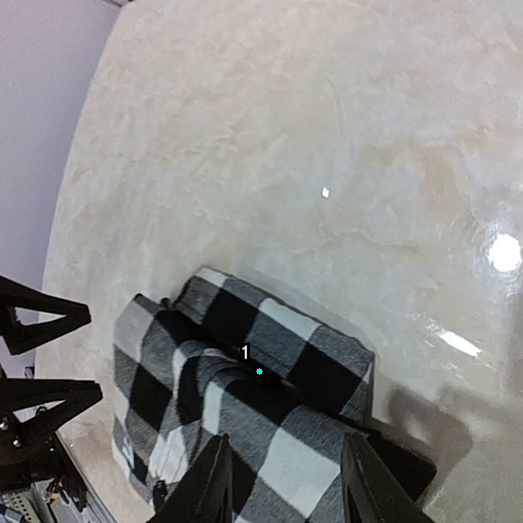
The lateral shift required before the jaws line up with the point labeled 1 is 0.014 m to the left.
